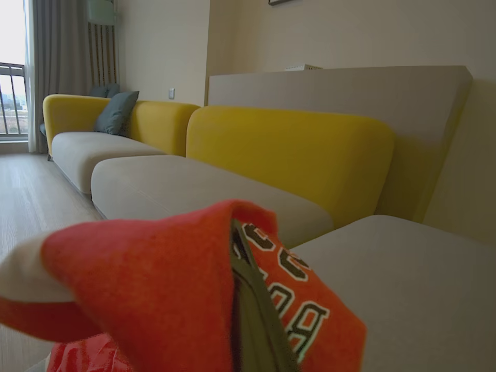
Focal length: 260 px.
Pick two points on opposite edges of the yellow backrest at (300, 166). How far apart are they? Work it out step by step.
True size: about 109.0 cm
Endpoints: (186, 155), (385, 175)
Apparent size = sqrt((385 - 186)^2 + (175 - 155)^2) = 200 px
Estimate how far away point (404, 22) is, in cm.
125.1
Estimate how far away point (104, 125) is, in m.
2.225
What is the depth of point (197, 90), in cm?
208.0
